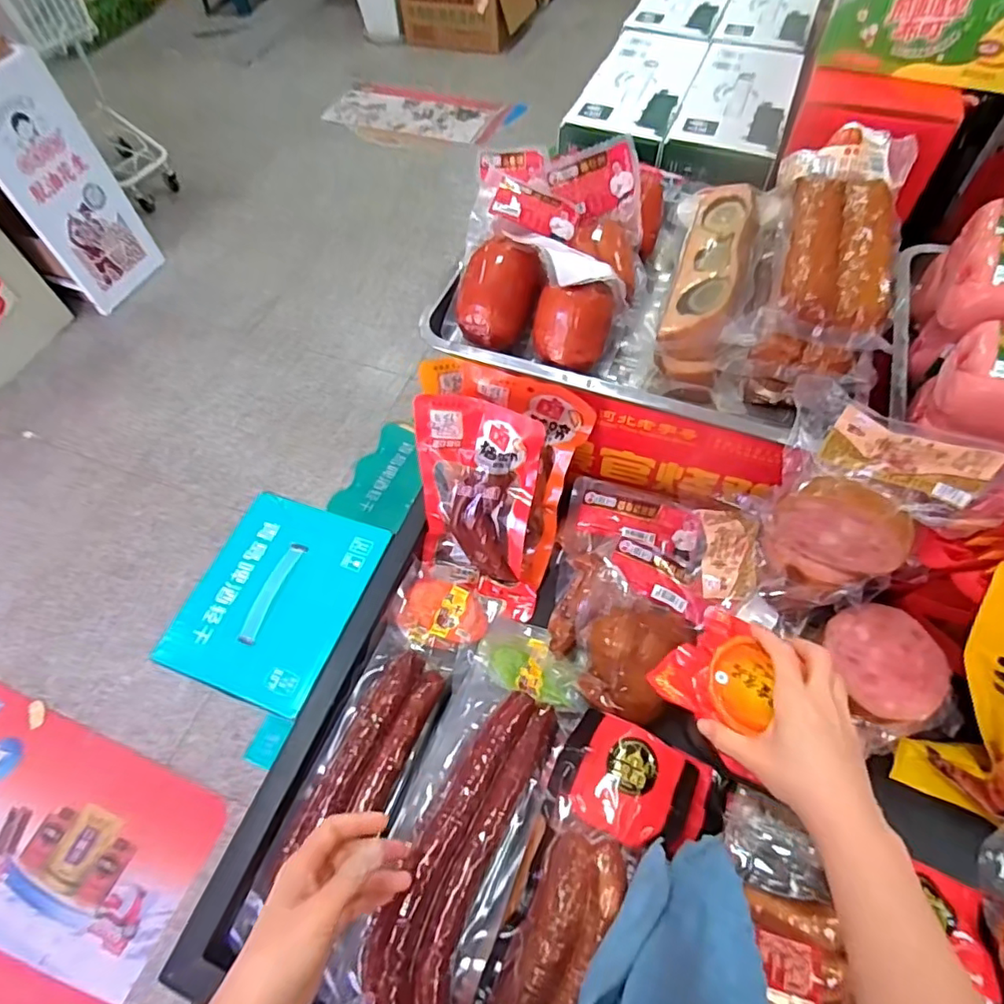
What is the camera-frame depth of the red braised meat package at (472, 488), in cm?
59.0
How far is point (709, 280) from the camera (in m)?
0.503
